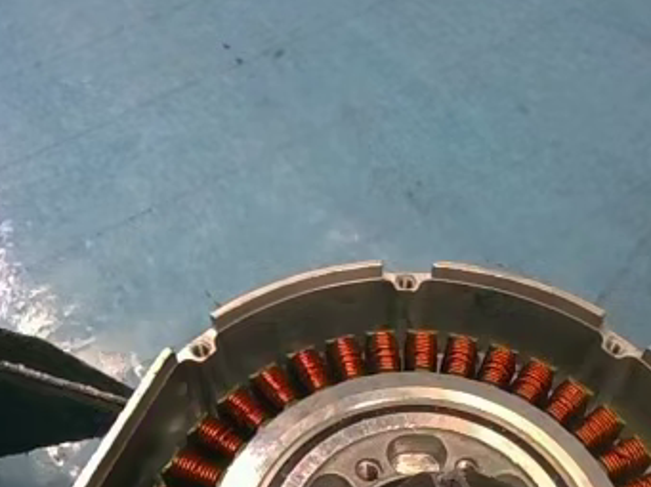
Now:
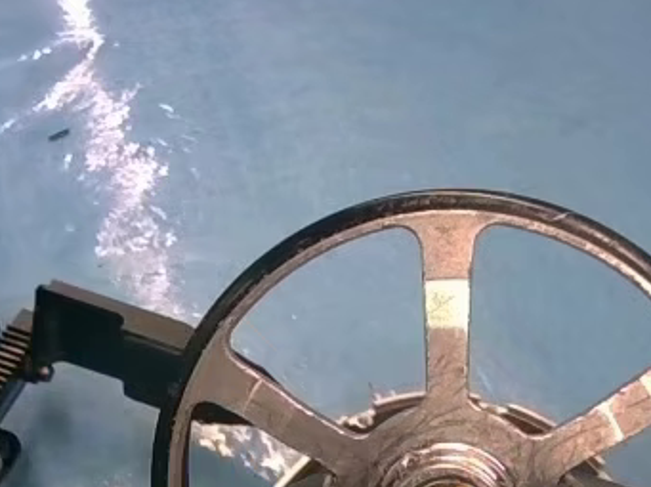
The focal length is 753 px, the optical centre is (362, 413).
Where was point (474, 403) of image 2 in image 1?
moved
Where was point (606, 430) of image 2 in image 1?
moved
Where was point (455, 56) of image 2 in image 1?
out of view
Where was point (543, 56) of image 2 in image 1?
out of view
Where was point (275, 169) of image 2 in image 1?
[22, 54]
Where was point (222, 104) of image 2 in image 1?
out of view
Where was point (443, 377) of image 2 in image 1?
moved
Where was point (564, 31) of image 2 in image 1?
out of view
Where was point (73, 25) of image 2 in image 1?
out of view
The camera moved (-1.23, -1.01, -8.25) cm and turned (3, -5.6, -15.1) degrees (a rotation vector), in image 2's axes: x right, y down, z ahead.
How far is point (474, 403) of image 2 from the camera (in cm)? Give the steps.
Match in image 1: it moved, so can't triangulate
Depth ≈ 10.0 cm
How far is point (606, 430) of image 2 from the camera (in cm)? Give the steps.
Match in image 1: it moved, so can't triangulate
Depth ≈ 9.9 cm
